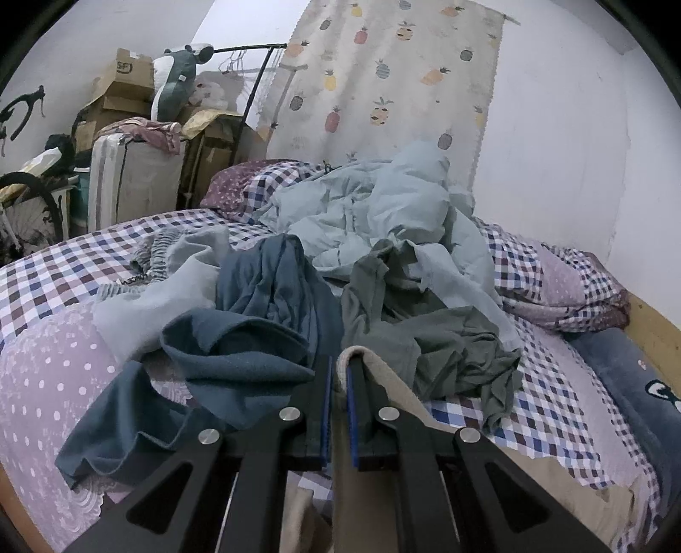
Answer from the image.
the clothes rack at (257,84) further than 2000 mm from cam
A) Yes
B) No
B
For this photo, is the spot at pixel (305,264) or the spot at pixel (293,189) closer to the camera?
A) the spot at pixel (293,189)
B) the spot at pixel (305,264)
B
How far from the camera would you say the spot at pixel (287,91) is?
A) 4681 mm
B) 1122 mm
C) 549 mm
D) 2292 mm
B
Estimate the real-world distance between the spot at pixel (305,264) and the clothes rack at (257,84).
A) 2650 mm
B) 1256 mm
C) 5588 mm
B
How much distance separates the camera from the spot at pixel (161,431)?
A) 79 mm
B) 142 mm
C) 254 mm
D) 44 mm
B
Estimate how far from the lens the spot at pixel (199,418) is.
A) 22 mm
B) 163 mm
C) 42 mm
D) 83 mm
B
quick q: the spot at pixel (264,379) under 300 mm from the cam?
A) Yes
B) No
A
